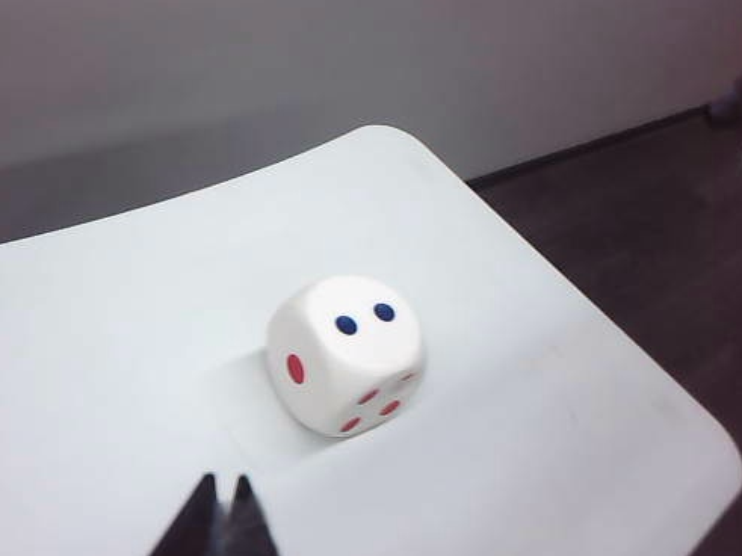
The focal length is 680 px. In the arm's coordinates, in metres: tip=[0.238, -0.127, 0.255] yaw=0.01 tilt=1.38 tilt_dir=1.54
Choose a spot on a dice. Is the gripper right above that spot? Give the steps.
Dice: at (348, 352)
Where the gripper would land: below the picture
Offset right in the picture ≈ 0.091 m
Offset up in the picture ≈ 0.225 m
Picture right, in the arm's axes = (cos(yaw), sin(yaw)) = (cos(0.01), sin(0.01)) = (1.000, 0.010)
Picture up, in the arm's axes = (-sin(yaw), cos(yaw)) = (-0.010, 1.000)
Move = offset right × picture right + offset up × picture up = 0.091 × (1.000, 0.010) + 0.225 × (-0.010, 1.000) = (0.089, 0.226) m
New position = tip + move = (0.238, -0.127) + (0.089, 0.226) = (0.327, 0.099) m
Length of the move = √(0.089² + 0.226²) = 0.243 m
Lined up (within 0.02 m)? 0.243 ≥ 0.02, so no
